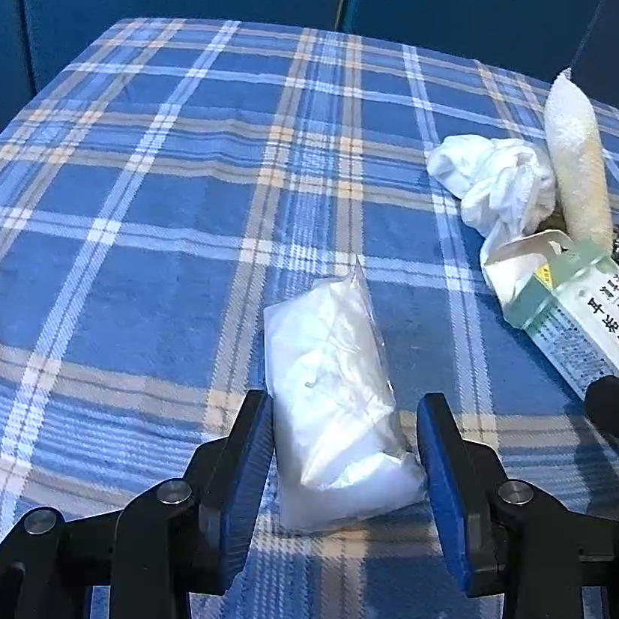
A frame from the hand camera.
Confirm or deny: the floppy white plastic bag near 334,393 is wider than 60 millimetres. Yes or no?

No.

What depth does the camera see the floppy white plastic bag near 334,393 at? Measure in millimeters. Write numbers in words.

One hundred thirteen millimetres.

